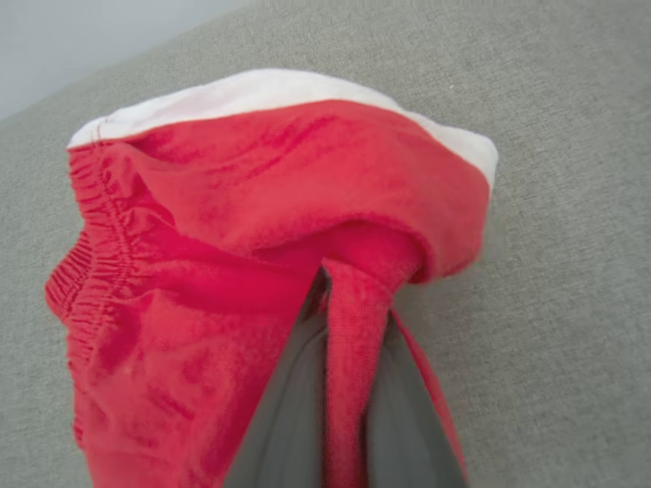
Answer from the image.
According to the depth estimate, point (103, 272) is 5.8 in from the camera.
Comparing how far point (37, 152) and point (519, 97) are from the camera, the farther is point (37, 152).
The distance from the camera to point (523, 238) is 5.1 in.
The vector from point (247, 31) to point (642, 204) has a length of 8.6 in.
